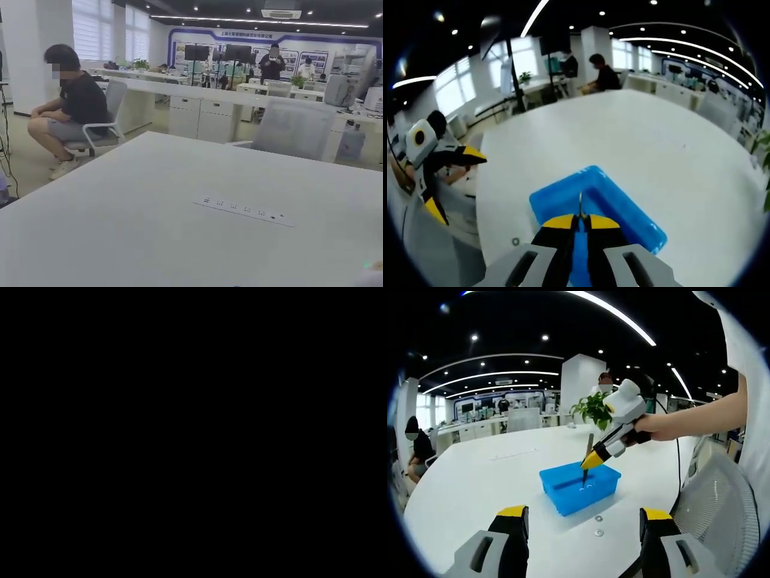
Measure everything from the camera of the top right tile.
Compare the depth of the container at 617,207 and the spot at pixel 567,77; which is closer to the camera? That's the container at 617,207.
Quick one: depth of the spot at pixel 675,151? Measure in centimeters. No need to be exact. It's 30cm away.
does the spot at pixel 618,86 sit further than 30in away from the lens Yes.
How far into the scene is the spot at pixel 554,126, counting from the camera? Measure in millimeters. The spot at pixel 554,126 sits about 455mm away.
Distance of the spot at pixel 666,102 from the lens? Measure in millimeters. Roughly 691mm from the viewpoint.
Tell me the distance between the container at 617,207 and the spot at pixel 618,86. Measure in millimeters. Best guess: 1885mm.
